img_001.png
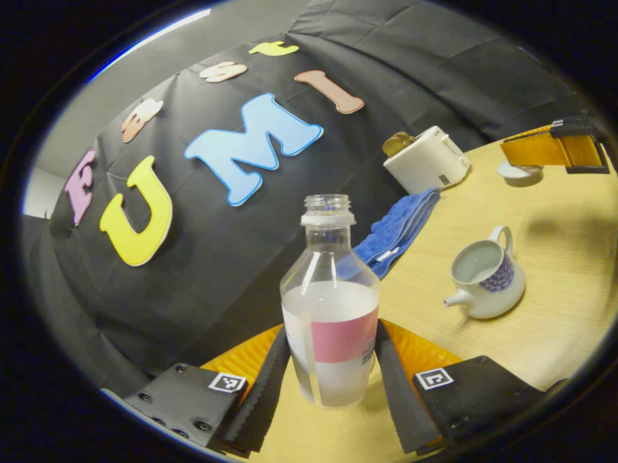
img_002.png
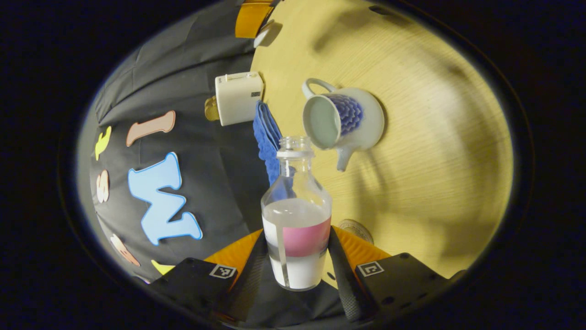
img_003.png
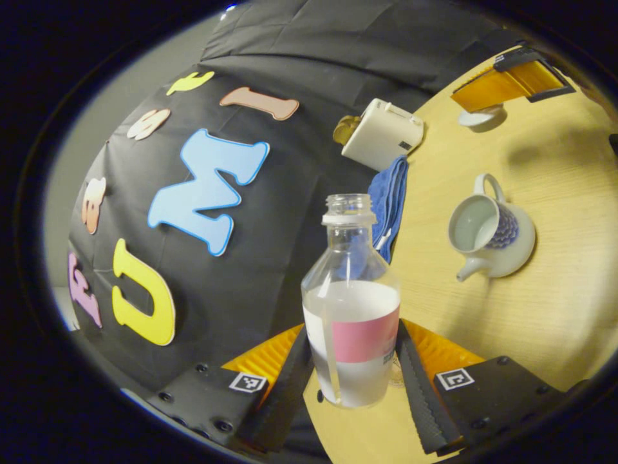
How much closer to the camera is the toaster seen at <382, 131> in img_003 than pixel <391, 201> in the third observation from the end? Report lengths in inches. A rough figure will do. 7 inches
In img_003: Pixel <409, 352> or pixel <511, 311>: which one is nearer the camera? Pixel <409, 352>
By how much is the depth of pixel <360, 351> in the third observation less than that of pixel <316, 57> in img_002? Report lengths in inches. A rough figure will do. 4 inches
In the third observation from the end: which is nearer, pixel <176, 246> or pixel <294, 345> Pixel <294, 345>
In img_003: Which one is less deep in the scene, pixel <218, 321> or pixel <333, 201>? Pixel <333, 201>
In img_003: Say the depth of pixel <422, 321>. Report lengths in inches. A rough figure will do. 9 inches
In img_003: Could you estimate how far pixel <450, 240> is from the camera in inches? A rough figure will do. 6 inches
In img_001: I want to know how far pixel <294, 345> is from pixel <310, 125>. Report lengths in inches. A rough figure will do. 27 inches
